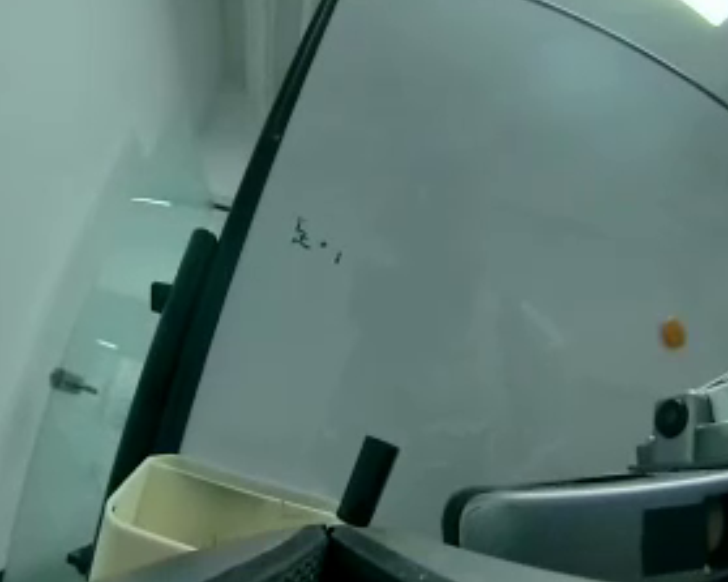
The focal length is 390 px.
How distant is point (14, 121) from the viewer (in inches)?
41.43

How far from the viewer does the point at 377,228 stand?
33.9cm

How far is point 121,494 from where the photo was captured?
0.156 metres

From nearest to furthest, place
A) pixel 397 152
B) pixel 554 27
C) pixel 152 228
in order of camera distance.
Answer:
1. pixel 397 152
2. pixel 554 27
3. pixel 152 228

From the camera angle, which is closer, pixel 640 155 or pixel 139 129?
pixel 640 155

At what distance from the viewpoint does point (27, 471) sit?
4.537ft

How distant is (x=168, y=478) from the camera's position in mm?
188

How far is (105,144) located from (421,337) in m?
1.995

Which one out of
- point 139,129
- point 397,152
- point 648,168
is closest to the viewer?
point 397,152

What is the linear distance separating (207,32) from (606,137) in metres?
2.819

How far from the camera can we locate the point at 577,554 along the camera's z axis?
0.089m

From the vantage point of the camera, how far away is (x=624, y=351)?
1.150ft

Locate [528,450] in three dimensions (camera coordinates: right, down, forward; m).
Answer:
(0.135, 0.126, 0.293)

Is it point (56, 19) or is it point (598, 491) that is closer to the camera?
point (598, 491)

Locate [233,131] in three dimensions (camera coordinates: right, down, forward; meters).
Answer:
(-0.971, -1.235, 2.836)

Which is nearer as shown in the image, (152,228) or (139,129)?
(139,129)

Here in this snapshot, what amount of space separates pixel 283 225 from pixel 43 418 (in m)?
1.974

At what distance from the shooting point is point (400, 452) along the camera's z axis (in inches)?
10.69

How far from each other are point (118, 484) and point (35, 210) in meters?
1.618

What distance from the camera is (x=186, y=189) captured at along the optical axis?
2533mm

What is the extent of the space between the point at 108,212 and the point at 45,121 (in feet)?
2.137

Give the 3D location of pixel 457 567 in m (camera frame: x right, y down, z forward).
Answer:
(0.023, 0.062, 0.076)

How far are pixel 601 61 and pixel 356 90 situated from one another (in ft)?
1.485
